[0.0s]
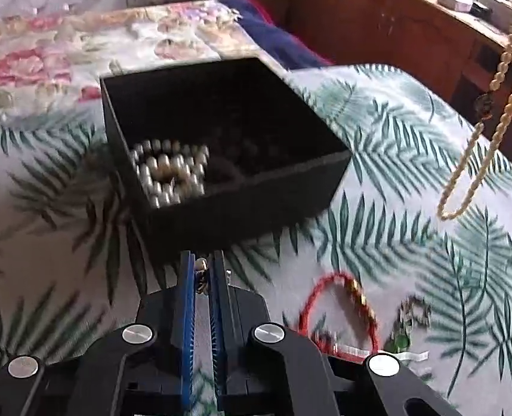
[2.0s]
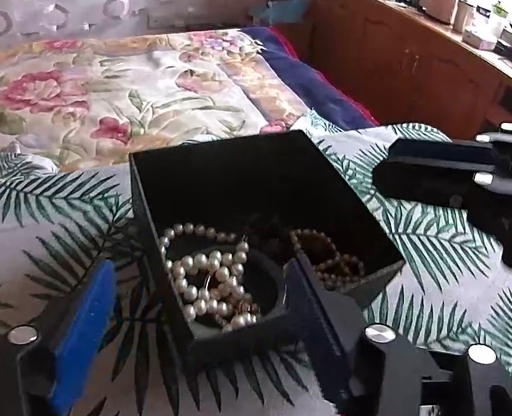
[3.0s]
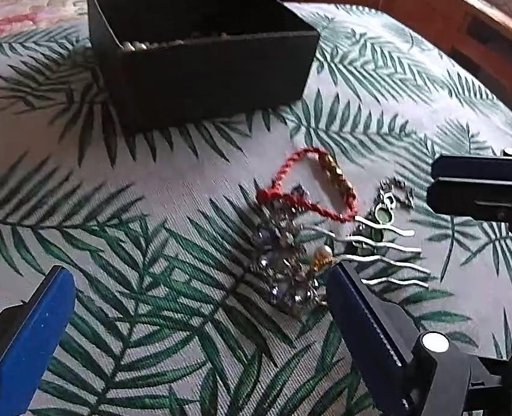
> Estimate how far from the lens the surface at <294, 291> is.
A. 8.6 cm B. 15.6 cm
B
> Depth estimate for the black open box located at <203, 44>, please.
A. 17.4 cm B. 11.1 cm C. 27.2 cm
A
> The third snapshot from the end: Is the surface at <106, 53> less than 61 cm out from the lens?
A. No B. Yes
A
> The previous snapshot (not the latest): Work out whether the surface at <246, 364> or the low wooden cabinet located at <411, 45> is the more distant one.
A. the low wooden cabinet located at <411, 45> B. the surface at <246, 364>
A
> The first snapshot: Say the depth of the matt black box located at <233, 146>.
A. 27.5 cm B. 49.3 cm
A
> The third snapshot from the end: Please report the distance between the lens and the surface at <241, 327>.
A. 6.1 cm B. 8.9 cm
B
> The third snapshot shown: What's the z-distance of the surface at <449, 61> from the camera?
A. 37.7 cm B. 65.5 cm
A
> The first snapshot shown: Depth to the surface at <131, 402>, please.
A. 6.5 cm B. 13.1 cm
A
